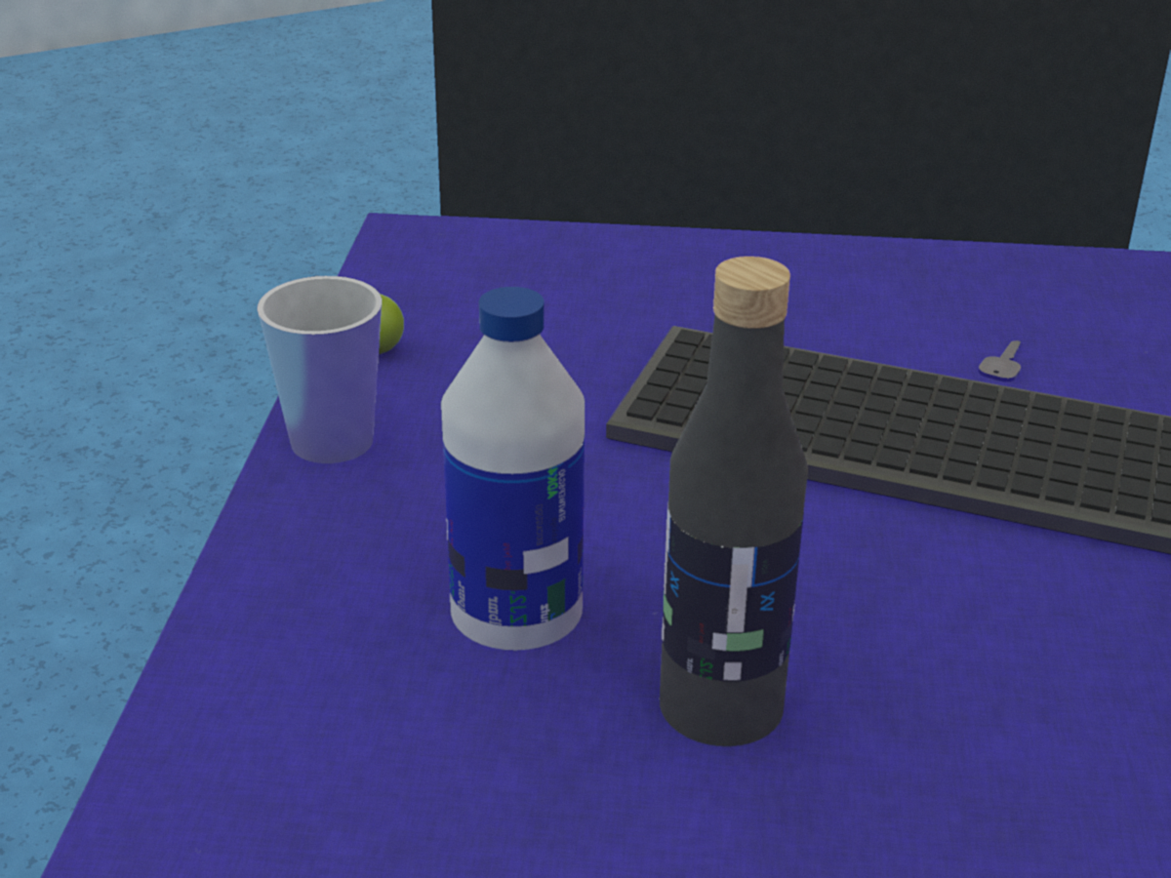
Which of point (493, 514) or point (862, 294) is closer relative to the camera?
point (493, 514)

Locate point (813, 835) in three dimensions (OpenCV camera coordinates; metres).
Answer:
(0.100, 0.174, 0.705)

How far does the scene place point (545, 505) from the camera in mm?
765

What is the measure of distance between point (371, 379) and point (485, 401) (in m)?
0.207

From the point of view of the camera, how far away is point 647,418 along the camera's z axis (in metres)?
0.965

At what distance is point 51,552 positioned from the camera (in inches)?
76.29

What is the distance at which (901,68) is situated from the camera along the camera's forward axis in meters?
1.507

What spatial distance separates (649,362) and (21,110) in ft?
8.133

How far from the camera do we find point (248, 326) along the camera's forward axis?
241.8 cm

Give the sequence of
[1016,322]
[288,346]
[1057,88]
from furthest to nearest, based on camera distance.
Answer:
[1057,88]
[1016,322]
[288,346]

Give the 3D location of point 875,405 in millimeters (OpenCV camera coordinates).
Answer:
(176, -20, 977)

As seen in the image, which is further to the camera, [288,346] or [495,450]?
[288,346]

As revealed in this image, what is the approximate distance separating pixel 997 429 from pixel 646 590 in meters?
0.252

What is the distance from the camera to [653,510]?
2.989ft

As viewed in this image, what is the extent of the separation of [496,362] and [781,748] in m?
0.223

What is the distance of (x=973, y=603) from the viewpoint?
0.843 metres

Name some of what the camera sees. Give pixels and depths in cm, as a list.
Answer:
- cup (324,363): 90.3 cm
- key (1001,365): 104.7 cm

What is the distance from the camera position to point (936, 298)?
1.133m
